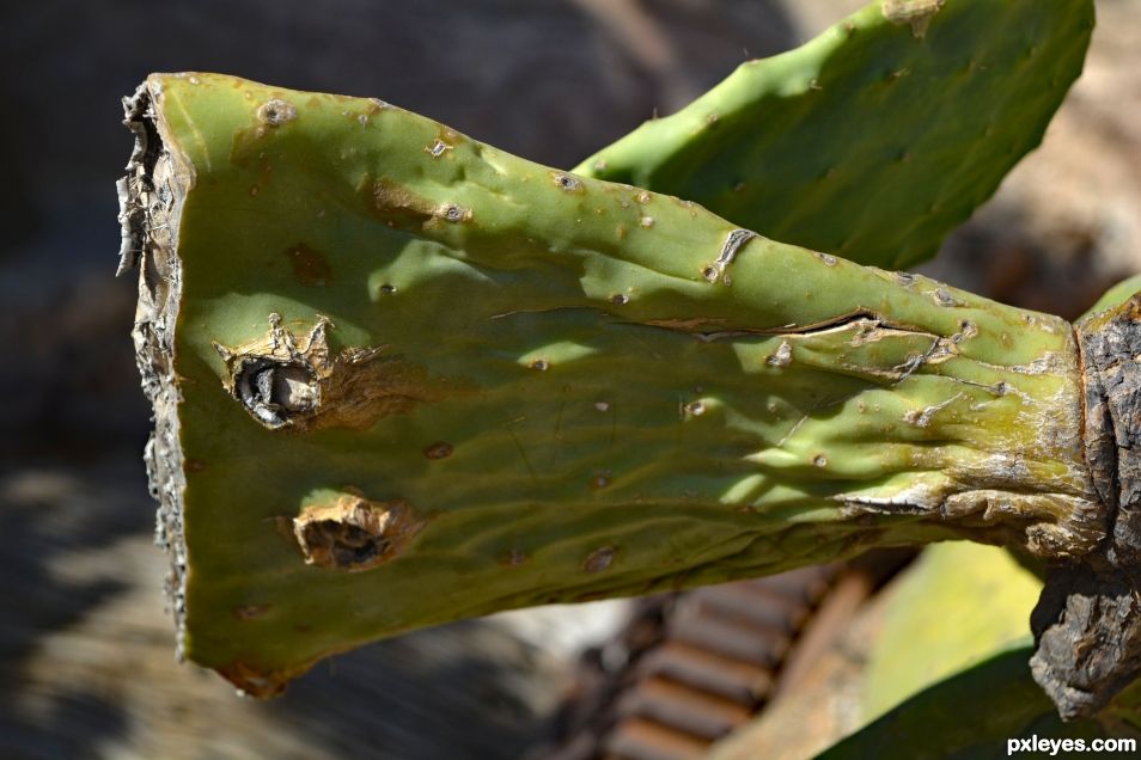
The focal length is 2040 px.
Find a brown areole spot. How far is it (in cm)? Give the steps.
Location: (355, 532)
Edge pixels: (297, 538), (425, 523)
Apparent span = √((425 − 297)² + (538 − 523)²) = 129 px
Actual span ≈ 3.3 cm
Distance = focal length × actual span / apparent span = 2040 × 3.3 / 129 = 52.2 cm
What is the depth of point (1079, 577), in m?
0.539
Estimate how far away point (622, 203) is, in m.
0.494
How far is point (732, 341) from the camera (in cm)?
51.5
